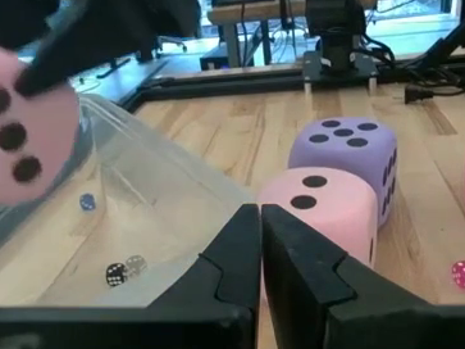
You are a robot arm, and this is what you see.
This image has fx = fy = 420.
How far in front of the tool tip does the tub at (114, 275) sit along the tool axis, ignoring sideways offset? No need to be exact.
Answer:
approximately 197 millimetres
how much sideways and how much vertical for the gripper to target the tub at (114, 275)
No need to be exact.
Answer:
105 millimetres to the left / 165 millimetres down
